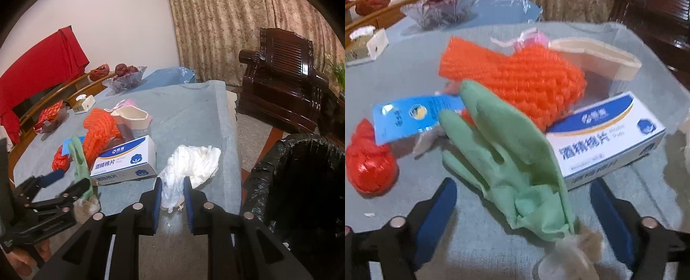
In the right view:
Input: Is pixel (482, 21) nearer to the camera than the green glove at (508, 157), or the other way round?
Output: green glove at (508, 157)
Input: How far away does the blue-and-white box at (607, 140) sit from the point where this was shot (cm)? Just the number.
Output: 14.8
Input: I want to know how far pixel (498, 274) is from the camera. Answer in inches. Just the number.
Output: 4.7
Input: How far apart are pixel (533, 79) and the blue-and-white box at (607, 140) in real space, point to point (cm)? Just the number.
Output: 7.1
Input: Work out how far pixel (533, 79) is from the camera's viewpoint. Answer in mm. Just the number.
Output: 148
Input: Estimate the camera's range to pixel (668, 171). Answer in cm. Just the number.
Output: 16.0
